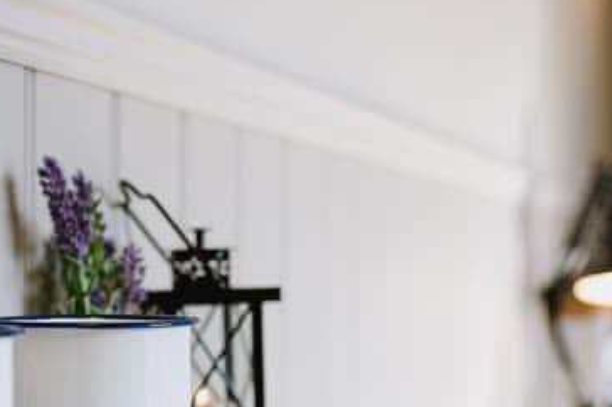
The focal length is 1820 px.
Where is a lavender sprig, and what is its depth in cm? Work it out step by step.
Position in the image: (88, 248)
Endpoints: (46, 157), (120, 311)
Size in pixels = √((120 − 46)² + (311 − 157)²) = 171 px
Physical size ≈ 8.5 cm
Distance = focal length × physical size ÷ size in pixels = 1820 × 8.5 ÷ 171 = 90.5 cm
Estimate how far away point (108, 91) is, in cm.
98.0
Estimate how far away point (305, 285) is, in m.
1.25
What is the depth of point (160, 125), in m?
1.03
